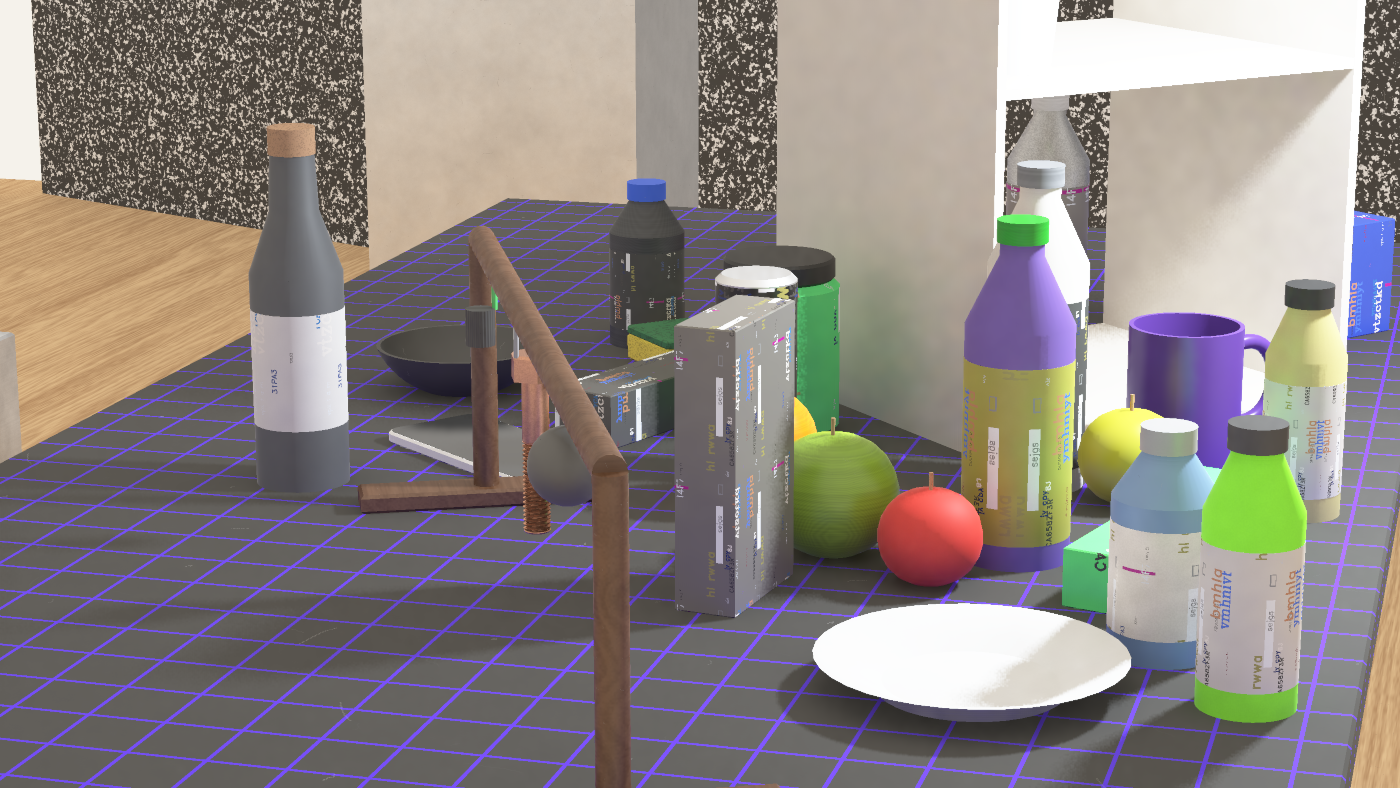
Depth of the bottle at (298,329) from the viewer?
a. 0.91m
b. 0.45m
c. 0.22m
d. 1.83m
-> d
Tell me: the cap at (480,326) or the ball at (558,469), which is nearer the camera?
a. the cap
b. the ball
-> b
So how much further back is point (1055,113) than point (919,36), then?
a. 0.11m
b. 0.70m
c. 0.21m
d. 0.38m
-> d
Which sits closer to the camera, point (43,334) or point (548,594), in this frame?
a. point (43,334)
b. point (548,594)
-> b
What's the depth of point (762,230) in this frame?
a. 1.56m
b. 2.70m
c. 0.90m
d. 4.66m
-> b
